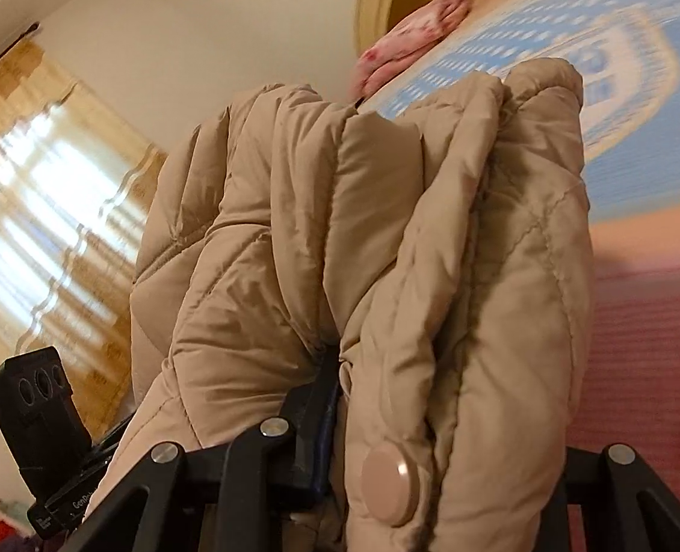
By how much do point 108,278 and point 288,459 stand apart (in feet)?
5.62

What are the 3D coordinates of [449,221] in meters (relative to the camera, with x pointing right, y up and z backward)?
(0.021, 0.011, -0.069)

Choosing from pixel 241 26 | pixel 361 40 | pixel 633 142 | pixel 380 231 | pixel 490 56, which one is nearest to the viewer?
pixel 380 231

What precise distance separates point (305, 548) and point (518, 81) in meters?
0.13

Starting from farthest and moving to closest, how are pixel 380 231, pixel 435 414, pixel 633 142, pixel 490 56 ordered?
pixel 490 56
pixel 633 142
pixel 380 231
pixel 435 414

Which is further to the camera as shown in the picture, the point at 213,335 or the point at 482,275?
the point at 213,335

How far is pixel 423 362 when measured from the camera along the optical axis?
0.06m

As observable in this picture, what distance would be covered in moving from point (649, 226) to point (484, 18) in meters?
0.97

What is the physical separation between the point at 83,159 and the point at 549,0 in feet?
6.32

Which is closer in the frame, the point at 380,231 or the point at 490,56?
the point at 380,231

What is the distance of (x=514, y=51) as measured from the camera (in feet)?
1.54

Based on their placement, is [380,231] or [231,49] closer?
[380,231]

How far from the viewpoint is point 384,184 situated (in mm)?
90

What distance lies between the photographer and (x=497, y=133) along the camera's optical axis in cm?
8.1

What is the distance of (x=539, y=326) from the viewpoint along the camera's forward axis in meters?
0.06

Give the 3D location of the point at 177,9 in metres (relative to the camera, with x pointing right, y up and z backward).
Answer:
(-1.123, 1.668, -1.766)

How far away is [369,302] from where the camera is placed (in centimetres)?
8.7

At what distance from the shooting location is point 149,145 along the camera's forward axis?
1.61 m

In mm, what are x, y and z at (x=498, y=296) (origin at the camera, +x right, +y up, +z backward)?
(29, -4, -65)

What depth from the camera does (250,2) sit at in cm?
171.6

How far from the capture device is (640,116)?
0.19 metres

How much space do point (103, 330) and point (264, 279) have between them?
1722 millimetres

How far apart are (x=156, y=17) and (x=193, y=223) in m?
2.49
